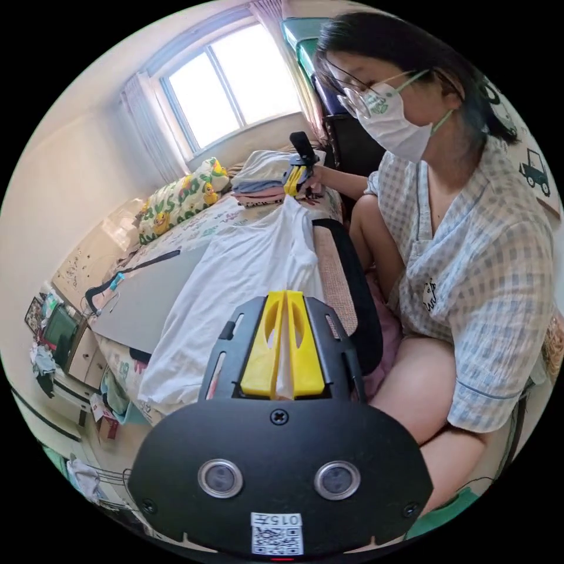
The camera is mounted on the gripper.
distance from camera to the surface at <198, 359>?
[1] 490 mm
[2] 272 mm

2

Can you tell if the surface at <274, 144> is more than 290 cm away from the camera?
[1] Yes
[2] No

2

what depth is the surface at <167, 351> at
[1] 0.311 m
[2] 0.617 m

1

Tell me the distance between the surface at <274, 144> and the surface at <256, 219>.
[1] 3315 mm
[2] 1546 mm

2

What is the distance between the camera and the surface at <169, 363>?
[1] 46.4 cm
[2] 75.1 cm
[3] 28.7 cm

3

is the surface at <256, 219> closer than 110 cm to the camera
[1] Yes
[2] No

1

